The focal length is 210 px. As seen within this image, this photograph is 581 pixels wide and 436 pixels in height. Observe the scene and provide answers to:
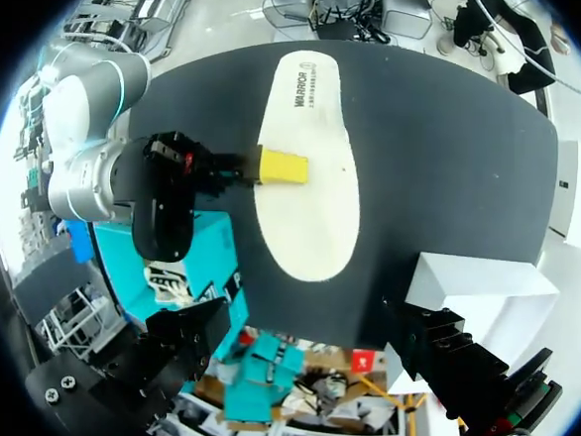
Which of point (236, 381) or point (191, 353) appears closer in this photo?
point (191, 353)

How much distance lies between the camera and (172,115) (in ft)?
1.313

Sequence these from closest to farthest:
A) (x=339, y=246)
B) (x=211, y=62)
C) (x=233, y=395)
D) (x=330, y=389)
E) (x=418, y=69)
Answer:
(x=339, y=246)
(x=418, y=69)
(x=211, y=62)
(x=233, y=395)
(x=330, y=389)

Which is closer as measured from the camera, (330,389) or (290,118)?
(290,118)

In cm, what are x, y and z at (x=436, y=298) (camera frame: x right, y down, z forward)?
(21.3, 11.6, 23.5)

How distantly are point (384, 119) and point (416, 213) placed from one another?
17.4 centimetres

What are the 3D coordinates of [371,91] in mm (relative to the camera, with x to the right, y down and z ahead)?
(131, -216, 288)

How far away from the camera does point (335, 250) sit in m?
0.153

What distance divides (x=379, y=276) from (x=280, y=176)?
0.324m

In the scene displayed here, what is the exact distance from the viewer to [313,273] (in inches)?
5.98

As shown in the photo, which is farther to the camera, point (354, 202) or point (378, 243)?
point (378, 243)

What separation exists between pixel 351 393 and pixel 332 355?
67.2 centimetres

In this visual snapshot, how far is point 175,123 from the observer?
0.402m

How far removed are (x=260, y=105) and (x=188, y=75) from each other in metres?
0.222

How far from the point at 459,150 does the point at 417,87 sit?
0.434 feet

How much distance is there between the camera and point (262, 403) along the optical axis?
1146mm

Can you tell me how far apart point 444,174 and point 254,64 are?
407 millimetres

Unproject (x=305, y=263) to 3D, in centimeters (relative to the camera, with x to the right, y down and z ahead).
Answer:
(1.1, 3.4, 15.4)

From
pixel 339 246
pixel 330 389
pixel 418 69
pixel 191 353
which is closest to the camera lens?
pixel 191 353

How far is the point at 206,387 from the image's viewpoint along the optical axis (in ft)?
4.737

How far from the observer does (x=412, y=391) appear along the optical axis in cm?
28.1

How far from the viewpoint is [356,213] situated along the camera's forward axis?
0.510 feet

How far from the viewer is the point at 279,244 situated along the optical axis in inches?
6.23
